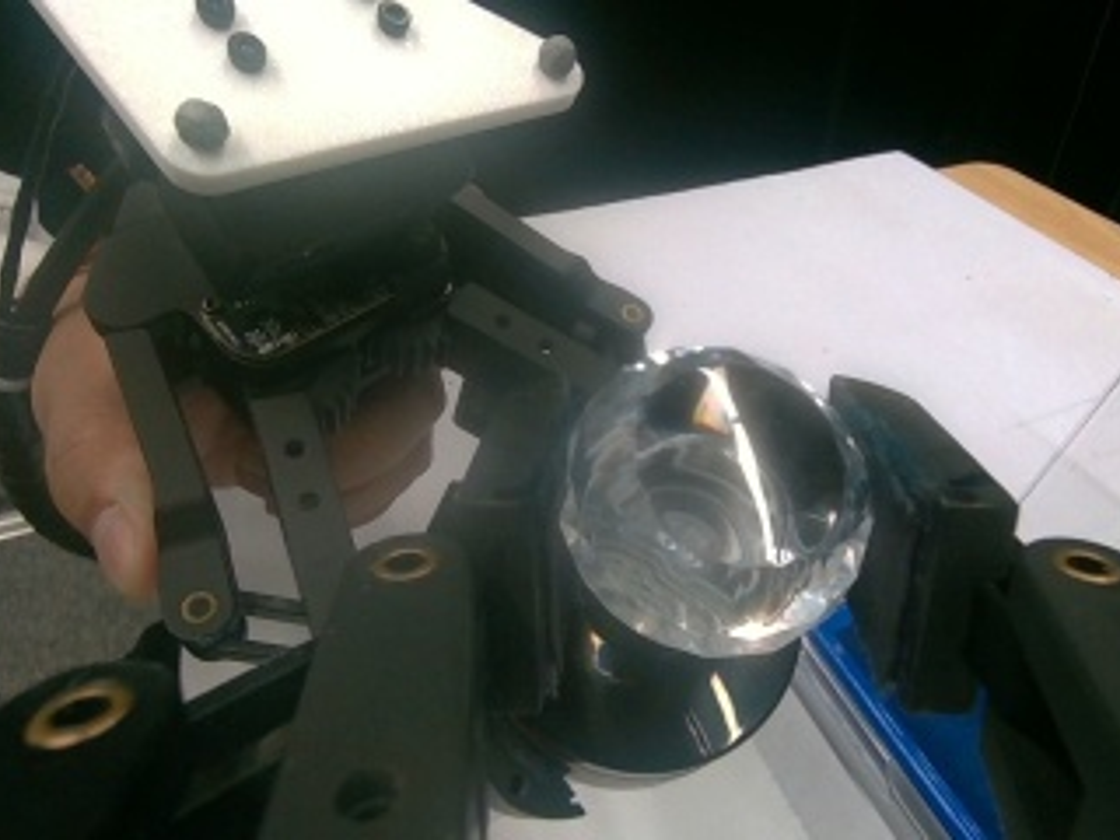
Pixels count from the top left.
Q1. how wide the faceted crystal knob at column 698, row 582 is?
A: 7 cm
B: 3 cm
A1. B

